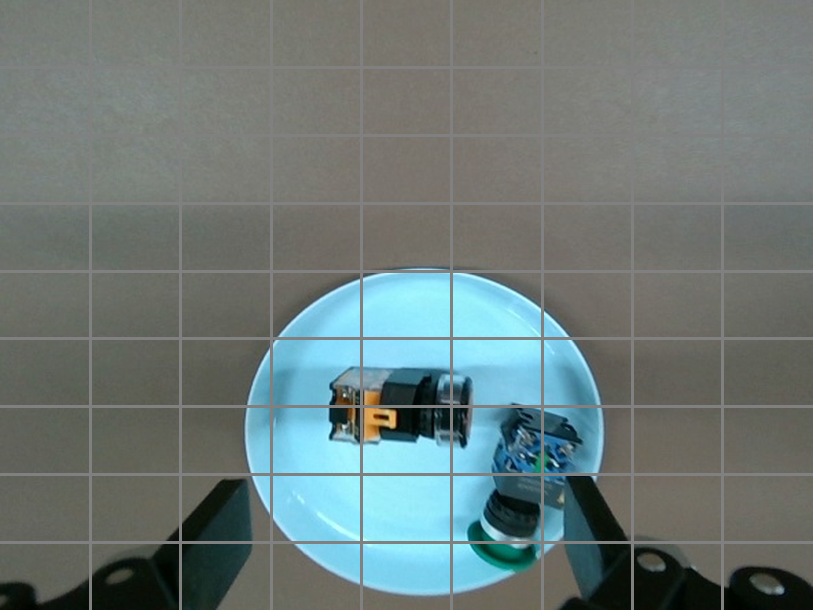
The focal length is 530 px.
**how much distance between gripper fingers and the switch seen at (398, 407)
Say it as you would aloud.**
Eight centimetres.

